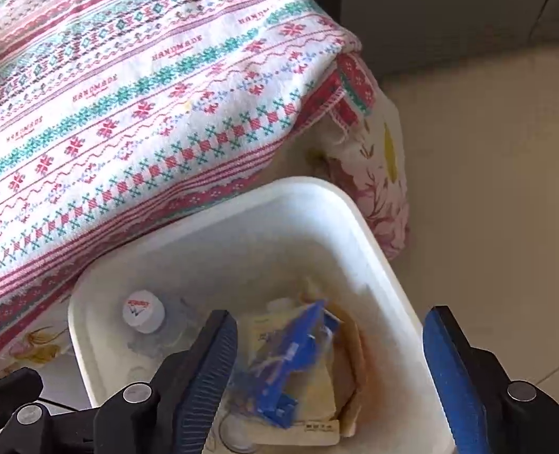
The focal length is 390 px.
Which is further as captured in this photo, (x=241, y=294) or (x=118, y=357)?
(x=241, y=294)

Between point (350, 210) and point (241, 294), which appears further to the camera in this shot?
point (241, 294)

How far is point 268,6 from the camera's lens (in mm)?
279

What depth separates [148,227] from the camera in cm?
26.8

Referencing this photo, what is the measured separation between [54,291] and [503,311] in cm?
55.0

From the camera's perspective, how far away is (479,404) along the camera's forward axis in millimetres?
58

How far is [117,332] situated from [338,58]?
265 mm

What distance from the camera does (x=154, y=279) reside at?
0.30 meters

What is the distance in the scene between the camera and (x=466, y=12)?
0.50 m

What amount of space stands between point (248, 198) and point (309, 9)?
0.15 metres

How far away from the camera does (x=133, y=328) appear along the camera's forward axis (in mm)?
300

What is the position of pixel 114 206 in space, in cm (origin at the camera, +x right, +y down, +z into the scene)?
(-10.2, -1.1, 22.8)

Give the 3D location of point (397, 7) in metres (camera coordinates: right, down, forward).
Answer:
(0.152, -0.298, 0.459)

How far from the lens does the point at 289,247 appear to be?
0.35 meters

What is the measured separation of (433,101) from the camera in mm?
627

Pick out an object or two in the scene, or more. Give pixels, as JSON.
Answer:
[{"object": "yellow packet", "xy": [301, 392]}]

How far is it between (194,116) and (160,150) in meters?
0.03

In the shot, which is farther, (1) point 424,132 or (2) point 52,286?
(1) point 424,132
